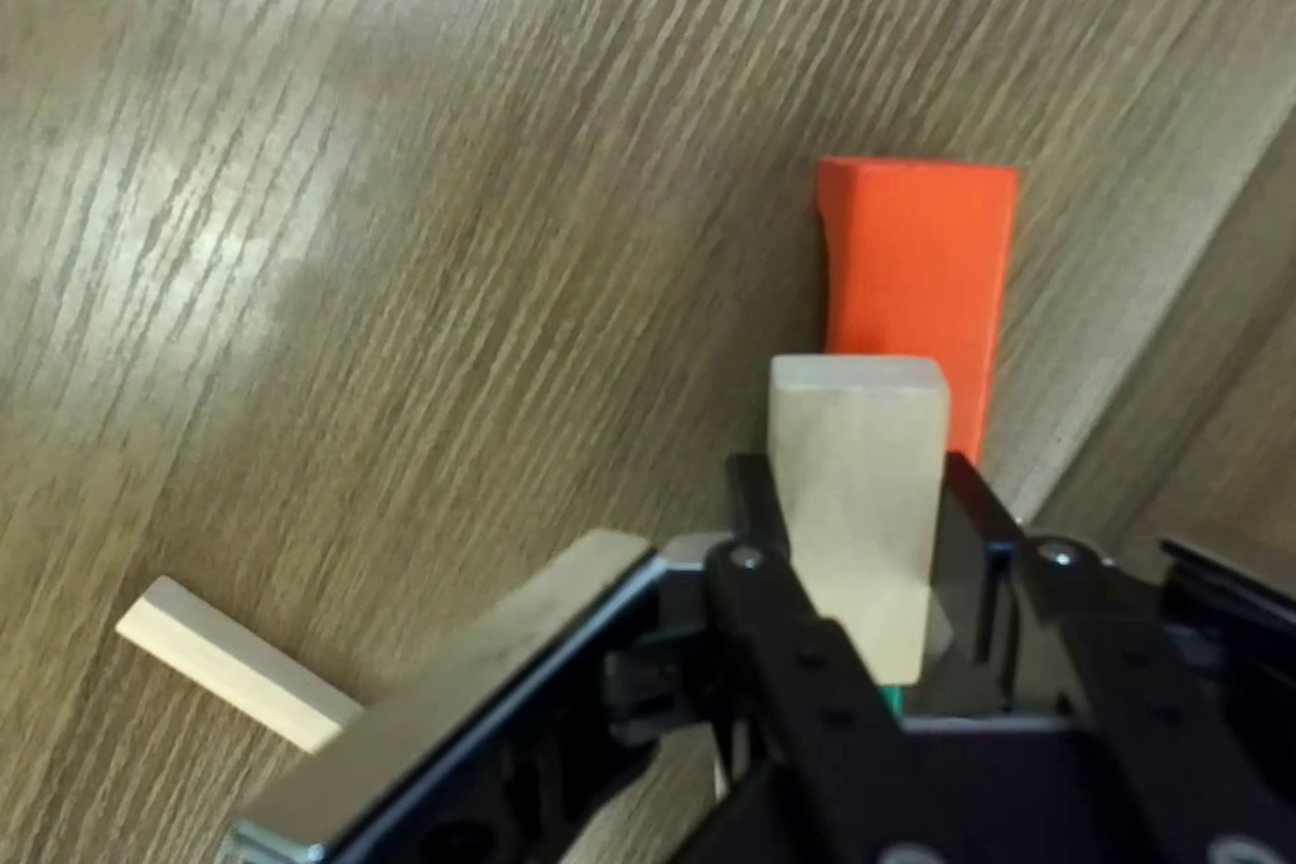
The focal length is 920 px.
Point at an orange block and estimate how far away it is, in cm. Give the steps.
Location: (922, 259)
Edges: (829, 296), (999, 315)
Apparent size = sqrt((999 - 829)**2 + (315 - 296)**2) = 171 px
Real size ~ 3.1 cm
Distance from the camera = focal length * real size / apparent size = 920 * 3.1 / 171 = 16.7 cm
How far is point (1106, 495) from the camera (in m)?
0.214
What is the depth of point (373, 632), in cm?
20.8
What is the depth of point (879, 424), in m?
0.157
